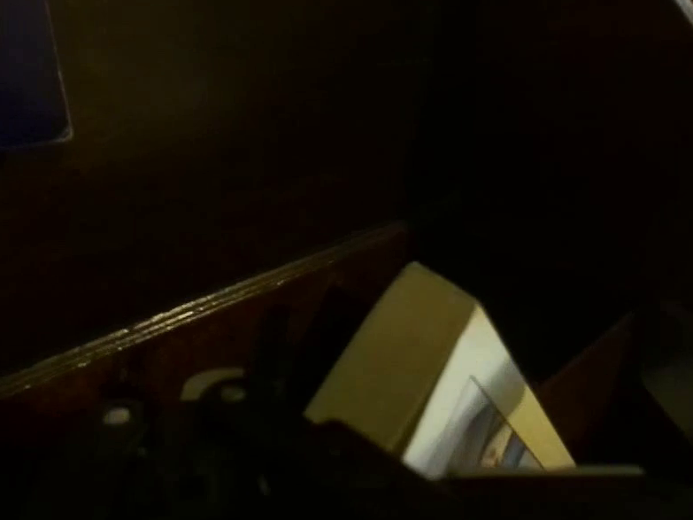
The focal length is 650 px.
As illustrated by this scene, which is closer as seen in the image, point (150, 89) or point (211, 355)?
point (150, 89)

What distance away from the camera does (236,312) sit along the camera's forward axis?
32.8cm

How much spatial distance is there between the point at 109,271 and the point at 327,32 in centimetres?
15.0

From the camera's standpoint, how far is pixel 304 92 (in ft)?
1.030

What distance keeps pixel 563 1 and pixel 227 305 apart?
0.226m

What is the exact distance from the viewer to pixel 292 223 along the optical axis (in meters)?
0.340

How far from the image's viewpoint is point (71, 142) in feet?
0.801

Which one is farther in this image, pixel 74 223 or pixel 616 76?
pixel 616 76

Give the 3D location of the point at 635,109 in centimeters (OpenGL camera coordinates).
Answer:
(14.1, 7.3, -31.2)

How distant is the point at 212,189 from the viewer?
0.297 meters

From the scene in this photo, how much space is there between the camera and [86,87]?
241 mm

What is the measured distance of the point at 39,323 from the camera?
26.1 centimetres

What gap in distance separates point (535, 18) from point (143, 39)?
0.200 metres

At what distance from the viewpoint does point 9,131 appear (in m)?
0.198

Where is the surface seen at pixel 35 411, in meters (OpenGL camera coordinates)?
(-0.127, -0.062, -0.269)

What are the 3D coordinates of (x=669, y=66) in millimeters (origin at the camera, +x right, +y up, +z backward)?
(149, 89, -295)

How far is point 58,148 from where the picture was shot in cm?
24.2

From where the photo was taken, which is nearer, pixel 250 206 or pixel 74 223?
pixel 74 223

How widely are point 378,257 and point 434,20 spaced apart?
13.9cm

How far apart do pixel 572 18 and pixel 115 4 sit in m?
0.215

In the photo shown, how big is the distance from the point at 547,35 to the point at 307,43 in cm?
12.6
